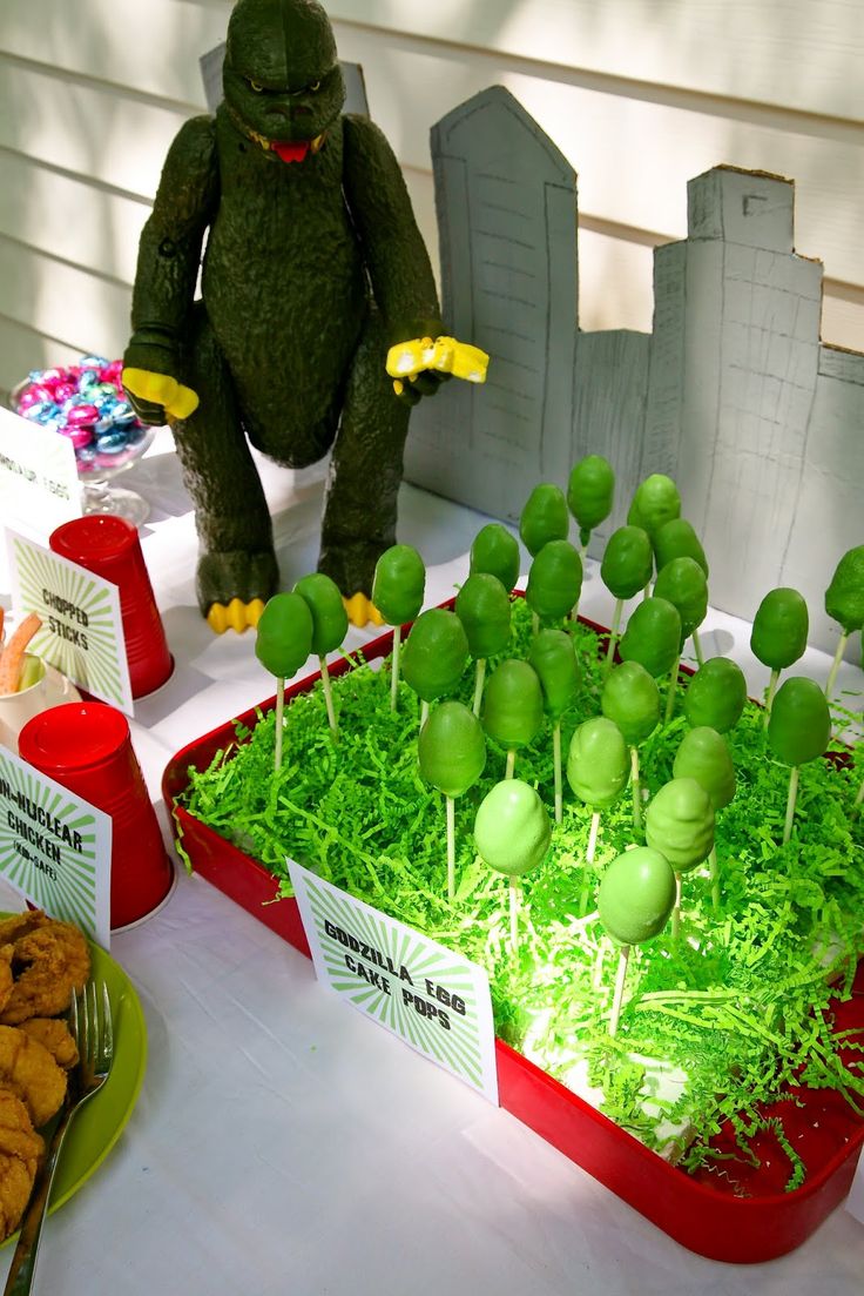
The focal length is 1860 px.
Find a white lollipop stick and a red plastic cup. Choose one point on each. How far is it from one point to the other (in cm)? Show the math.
White lollipop stick: at (451, 847), depth ≈ 92.2 cm
Red plastic cup: at (109, 790), depth ≈ 95.3 cm
Offset in the image plane ≈ 17.7 cm
Depth offset = 95.3 - 92.2 = 3.1 cm
Total distance = sqrt(offset in the image plane^2 + depth offset^2) = sqrt(17.7^2 + 3.1^2) = 18.0 cm
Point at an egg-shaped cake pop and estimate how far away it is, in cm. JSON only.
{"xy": [512, 828], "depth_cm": 83.1}
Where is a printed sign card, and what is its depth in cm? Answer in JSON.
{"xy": [402, 979], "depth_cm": 88.9}
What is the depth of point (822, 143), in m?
1.08
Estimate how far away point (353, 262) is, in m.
1.15
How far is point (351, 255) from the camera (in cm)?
114.3
